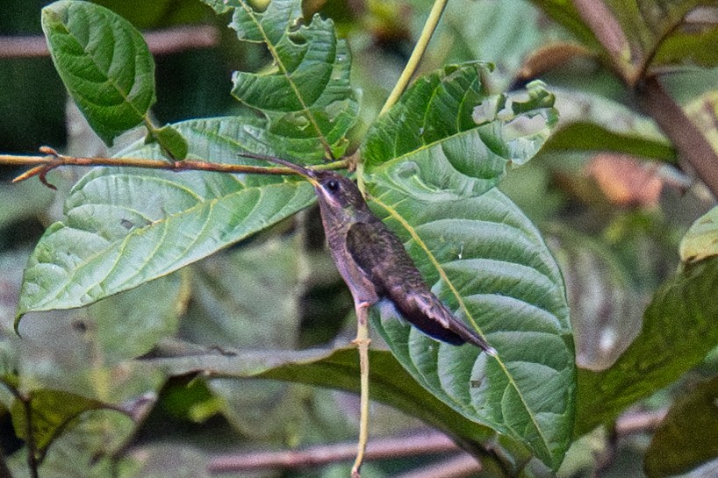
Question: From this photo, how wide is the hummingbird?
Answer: 1.0 in

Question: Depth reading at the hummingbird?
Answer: 19.5 in

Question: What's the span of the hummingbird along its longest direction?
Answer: 4.5 in

